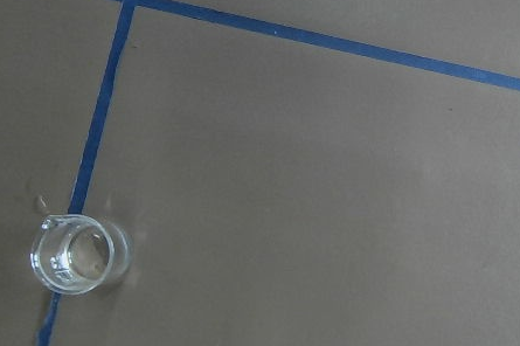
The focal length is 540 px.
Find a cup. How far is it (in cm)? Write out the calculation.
Location: (80, 253)
Endpoints: (30, 254), (130, 254)
Apparent size = 130 - 30 = 100 px
True size ~ 7.1 cm
Depth = focal length * true size / apparent size = 540 * 7.1 / 100 = 38.3 cm
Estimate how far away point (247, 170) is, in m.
0.411
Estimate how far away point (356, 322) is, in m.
0.409
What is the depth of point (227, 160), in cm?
41.1
